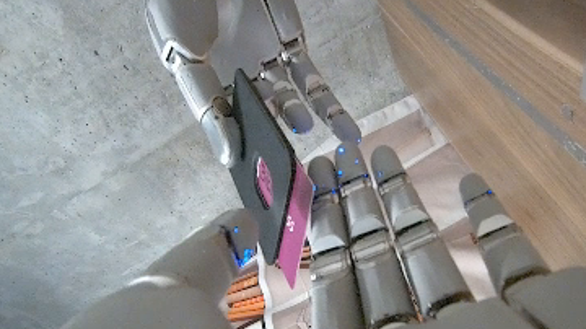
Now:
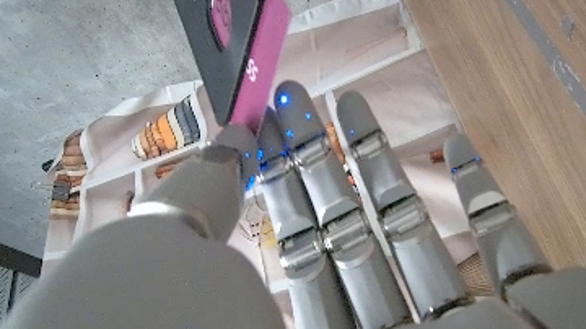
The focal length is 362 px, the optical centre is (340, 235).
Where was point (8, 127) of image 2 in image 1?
[101, 266]
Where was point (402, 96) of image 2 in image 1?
[435, 186]
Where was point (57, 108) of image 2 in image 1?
[140, 244]
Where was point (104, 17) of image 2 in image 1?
[178, 166]
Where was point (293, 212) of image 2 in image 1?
moved
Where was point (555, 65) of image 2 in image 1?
[566, 144]
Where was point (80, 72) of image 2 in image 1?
[158, 212]
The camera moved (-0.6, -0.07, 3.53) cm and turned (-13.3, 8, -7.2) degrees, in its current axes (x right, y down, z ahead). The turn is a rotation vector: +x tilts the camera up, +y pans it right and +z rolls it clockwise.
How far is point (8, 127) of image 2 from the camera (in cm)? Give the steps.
Match in image 1: (101, 266)
Lens distortion: small, but non-square pixels can throw off triangulation
Estimated depth ≈ 95.1 cm
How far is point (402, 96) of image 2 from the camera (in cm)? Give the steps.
Match in image 1: (435, 186)
Lens distortion: small, but non-square pixels can throw off triangulation
Estimated depth ≈ 68.6 cm
